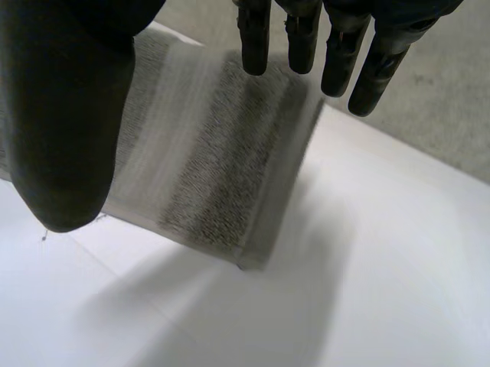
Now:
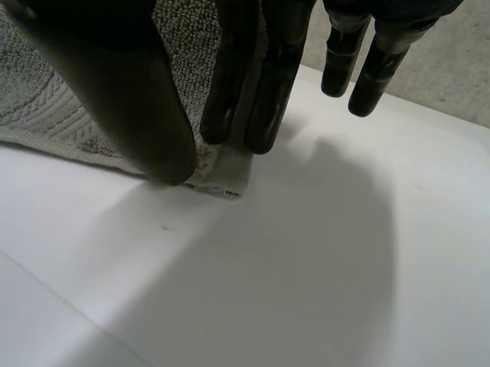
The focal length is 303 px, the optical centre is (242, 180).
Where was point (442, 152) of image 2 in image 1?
[424, 198]
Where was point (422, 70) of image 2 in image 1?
[418, 118]
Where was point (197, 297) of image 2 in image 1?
[222, 313]
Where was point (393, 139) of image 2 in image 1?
[384, 184]
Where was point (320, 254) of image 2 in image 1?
[314, 284]
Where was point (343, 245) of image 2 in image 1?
[332, 278]
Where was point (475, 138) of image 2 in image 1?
[455, 185]
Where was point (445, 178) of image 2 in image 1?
[423, 224]
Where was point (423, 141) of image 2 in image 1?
[409, 187]
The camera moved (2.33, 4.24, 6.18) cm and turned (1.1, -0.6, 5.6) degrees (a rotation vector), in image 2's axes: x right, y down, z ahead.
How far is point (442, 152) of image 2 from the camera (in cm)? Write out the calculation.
In image 1: (424, 198)
Lens distortion: small
Without the rotation = (424, 198) rotated by (-1.1, 0.6, -5.6) degrees = (430, 186)
Shift in y = 186 - 152 = 34 px
Pixels from centre = 186 - 180 = 6 px
Depth = (focal length * move down - pixels from centre * move ahead) / shift = (303 * 4.24 - 6 * 6.18) / 34 = (1284.72 - 37.08) / 34 = 1247.64 / 34 = 36.7 cm
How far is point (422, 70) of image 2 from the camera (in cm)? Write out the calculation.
In image 1: (418, 118)
Lens distortion: small
Without the rotation = (418, 118) rotated by (-1.1, 0.6, -5.6) degrees = (415, 107)
Shift in y = 107 - 70 = 37 px
Pixels from centre = 107 - 180 = -73 px
Depth = (focal length * move down - pixels from centre * move ahead) / shift = (303 * 4.24 - (-73) * 6.18) / 37 = (1284.72 - (-451.14)) / 37 = 1735.86 / 37 = 46.9 cm
